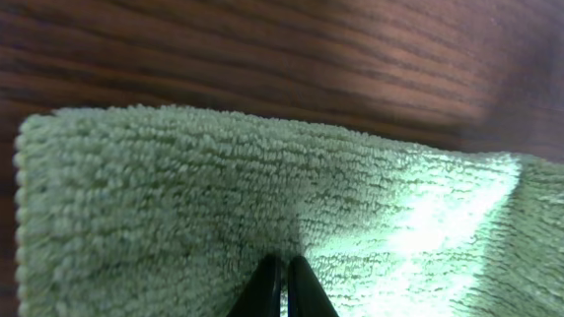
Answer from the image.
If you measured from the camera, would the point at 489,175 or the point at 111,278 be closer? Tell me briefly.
The nearer one is the point at 111,278.
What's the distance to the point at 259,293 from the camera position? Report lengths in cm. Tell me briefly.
I'd say 6.8cm.
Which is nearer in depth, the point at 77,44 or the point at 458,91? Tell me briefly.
That would be the point at 77,44.
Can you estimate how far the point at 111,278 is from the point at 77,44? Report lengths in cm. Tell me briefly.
Around 5.3cm, point to point.
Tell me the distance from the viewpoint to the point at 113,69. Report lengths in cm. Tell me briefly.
7.0cm or so.
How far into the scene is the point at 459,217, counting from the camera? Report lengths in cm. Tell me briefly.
Roughly 13.2cm.
